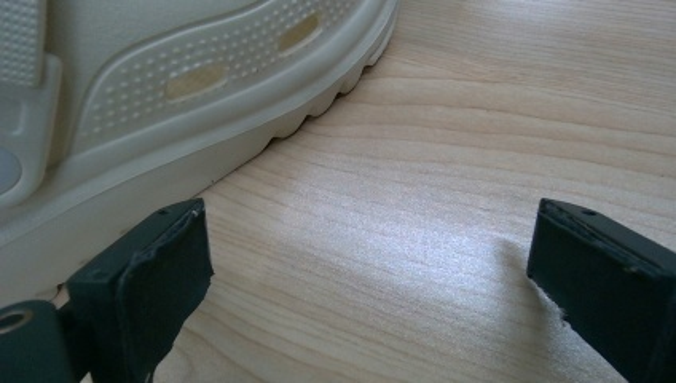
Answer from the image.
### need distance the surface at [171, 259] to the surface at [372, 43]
About 10.5 cm.

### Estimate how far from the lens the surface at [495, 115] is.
About 12.7 cm.

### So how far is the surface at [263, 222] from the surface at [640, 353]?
About 10.2 cm.

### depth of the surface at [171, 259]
About 6.9 cm.

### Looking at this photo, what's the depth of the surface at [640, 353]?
About 6.2 cm.

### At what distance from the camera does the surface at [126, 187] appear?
About 10.6 cm.

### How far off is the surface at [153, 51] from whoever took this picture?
About 8.8 cm.

